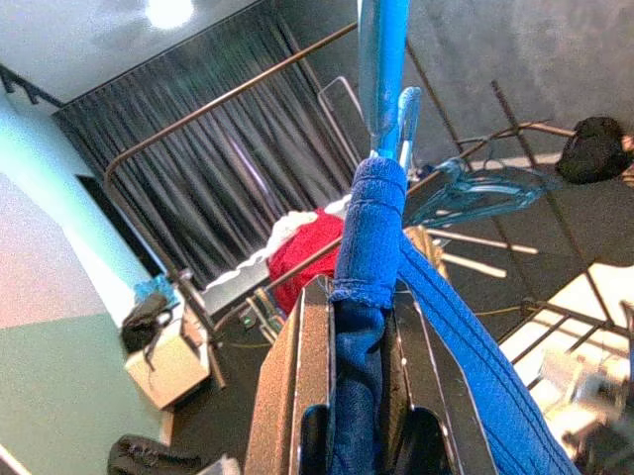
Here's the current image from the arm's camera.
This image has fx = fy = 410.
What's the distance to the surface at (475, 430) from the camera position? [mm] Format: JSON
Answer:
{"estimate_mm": 64}
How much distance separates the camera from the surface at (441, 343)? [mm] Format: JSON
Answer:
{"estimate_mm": 78}
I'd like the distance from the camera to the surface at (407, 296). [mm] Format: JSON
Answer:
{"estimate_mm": 90}
